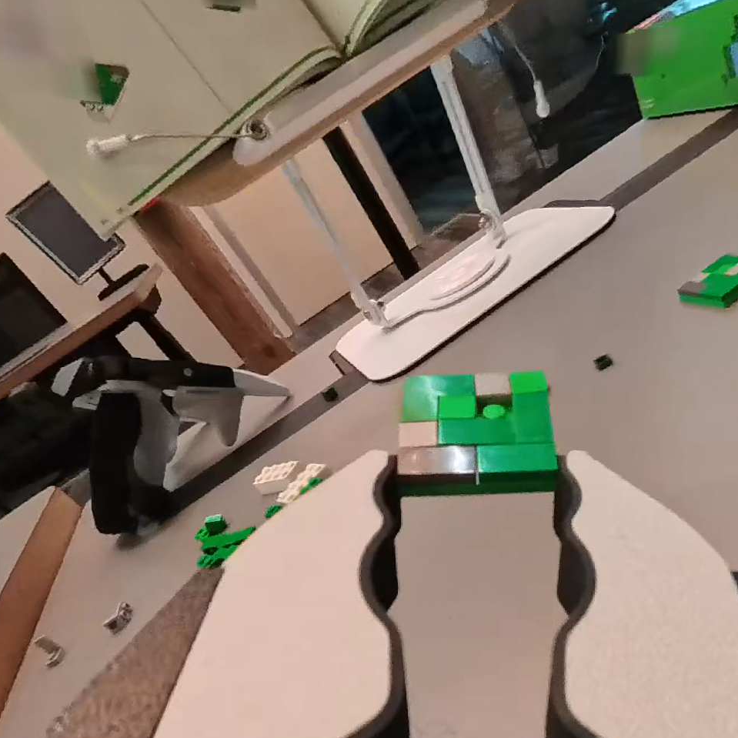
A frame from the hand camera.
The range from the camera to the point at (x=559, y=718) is 6.2 centimetres.
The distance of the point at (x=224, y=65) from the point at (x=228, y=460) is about 25.7 centimetres.
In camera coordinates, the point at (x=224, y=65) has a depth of 42.8 centimetres.
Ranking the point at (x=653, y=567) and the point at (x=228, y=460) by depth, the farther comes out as the point at (x=228, y=460).
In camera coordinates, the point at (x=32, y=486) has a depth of 230.7 centimetres.
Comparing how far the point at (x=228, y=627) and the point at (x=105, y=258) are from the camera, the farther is the point at (x=105, y=258).
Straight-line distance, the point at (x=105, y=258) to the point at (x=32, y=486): 100.2 centimetres.
